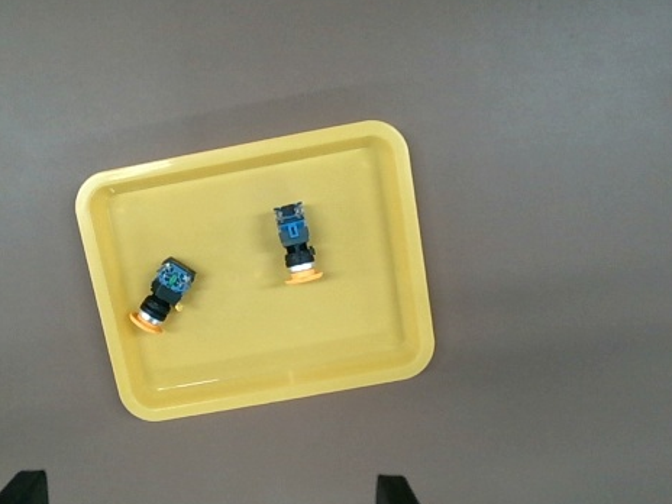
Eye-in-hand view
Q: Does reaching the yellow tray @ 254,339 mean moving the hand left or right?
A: Right.
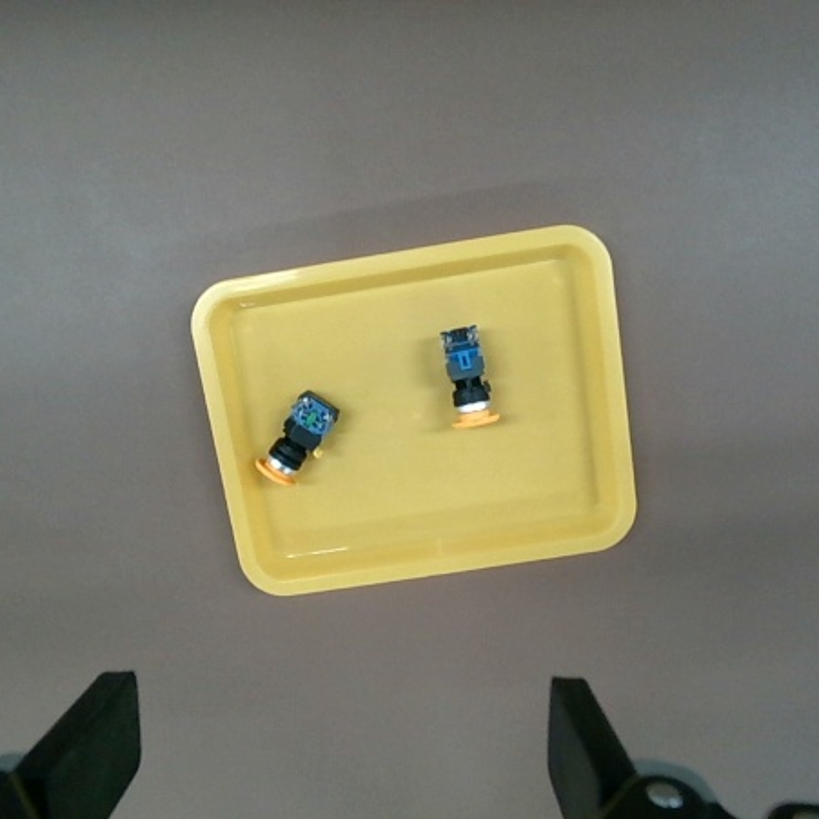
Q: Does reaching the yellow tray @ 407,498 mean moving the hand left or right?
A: Right.
